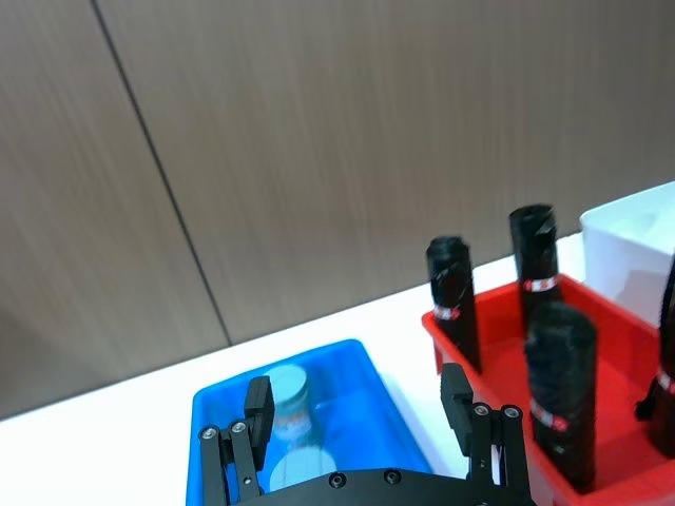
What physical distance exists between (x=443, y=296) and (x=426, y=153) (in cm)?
24.8

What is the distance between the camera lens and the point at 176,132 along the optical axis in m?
0.48

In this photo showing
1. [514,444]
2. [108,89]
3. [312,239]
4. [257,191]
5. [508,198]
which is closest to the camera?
[514,444]

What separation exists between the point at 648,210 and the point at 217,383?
1.821 ft

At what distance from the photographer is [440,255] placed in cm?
39.0

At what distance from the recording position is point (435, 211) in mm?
608

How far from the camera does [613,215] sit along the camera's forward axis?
508mm

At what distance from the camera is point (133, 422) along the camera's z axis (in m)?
0.49

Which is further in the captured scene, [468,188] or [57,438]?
[468,188]

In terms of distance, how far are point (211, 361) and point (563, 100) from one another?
625 millimetres

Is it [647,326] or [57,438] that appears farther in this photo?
[57,438]

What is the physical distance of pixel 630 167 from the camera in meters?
0.67

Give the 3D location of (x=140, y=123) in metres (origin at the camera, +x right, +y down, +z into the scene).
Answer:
(-0.224, -0.140, 0.466)

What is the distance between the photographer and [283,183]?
0.53 meters

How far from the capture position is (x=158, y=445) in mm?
453

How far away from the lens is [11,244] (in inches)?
18.53

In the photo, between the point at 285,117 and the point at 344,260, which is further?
the point at 344,260

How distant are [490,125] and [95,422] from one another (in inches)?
25.41

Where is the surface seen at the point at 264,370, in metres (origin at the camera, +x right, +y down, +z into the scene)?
(-0.075, 0.123, 0.416)

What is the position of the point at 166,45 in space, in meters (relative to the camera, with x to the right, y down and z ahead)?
(-0.187, -0.219, 0.445)

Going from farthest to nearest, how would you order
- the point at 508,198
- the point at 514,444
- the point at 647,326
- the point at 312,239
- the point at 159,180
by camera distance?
1. the point at 508,198
2. the point at 312,239
3. the point at 159,180
4. the point at 647,326
5. the point at 514,444

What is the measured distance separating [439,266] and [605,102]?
446 millimetres

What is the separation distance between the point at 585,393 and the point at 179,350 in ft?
1.63
